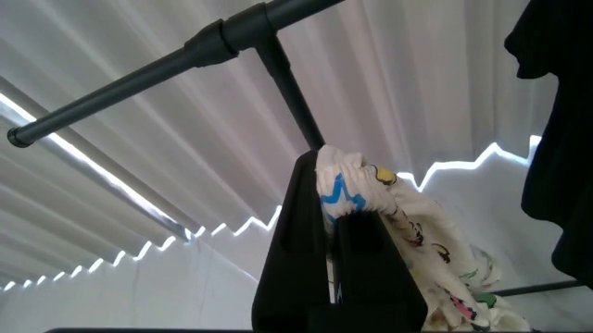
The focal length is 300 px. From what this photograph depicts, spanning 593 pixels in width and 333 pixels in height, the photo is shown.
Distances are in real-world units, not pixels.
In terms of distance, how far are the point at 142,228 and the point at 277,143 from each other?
3.069 ft

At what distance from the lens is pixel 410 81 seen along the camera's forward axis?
3.314ft

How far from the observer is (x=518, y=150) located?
4.051ft

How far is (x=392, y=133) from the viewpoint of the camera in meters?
1.185

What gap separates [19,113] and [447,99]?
4.878 feet

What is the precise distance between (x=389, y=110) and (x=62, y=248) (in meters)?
1.860

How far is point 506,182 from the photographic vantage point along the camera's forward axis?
1198mm

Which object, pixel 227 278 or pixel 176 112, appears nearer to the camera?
pixel 176 112

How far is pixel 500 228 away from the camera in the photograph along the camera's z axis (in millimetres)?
1117

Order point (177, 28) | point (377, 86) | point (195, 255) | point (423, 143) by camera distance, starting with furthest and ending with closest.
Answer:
point (195, 255) > point (423, 143) > point (377, 86) > point (177, 28)

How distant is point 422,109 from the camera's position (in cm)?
110.6

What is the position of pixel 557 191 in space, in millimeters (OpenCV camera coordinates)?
(513, 46, 577)

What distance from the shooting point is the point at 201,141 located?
1.153 metres

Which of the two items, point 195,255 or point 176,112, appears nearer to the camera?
point 176,112

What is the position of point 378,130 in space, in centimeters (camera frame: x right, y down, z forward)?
(33.3, -14.4, 116.9)

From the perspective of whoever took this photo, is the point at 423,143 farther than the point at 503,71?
Yes

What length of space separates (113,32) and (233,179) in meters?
0.702

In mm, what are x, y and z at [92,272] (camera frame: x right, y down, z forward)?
(-1206, 632, 1815)

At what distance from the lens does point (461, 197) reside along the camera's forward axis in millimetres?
1235

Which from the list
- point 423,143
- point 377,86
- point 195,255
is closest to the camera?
point 377,86

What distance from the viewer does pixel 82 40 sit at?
834 mm

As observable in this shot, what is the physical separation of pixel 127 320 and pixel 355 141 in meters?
1.426

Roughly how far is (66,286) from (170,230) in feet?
2.808
